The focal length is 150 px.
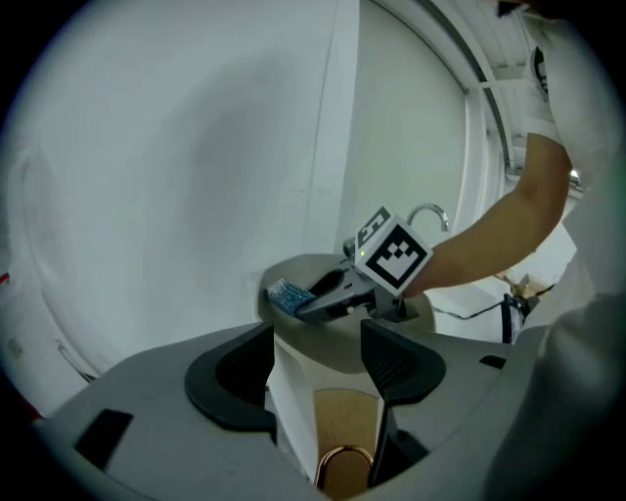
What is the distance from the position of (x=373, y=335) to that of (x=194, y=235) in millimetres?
393

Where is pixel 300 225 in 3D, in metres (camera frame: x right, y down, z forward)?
(-0.042, -0.063, 0.384)

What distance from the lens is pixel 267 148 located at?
0.287m

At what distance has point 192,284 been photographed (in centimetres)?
32.0

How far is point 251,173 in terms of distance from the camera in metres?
0.295

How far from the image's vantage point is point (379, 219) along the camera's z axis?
0.516 feet

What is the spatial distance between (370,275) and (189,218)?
1.247 feet

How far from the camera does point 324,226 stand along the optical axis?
412 millimetres

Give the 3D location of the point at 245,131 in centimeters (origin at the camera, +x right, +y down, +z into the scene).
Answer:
(-15.6, -26.0, 25.6)

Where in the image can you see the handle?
(346, 449)

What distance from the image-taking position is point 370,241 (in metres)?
0.145

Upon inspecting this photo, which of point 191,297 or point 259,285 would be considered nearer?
point 259,285

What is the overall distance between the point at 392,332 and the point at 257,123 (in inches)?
16.31

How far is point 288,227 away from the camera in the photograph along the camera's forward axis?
372 mm

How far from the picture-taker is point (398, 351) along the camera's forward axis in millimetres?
53

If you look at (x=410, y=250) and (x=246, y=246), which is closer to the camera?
(x=410, y=250)

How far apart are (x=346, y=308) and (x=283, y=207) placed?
0.274 m

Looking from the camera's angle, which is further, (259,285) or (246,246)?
(246,246)
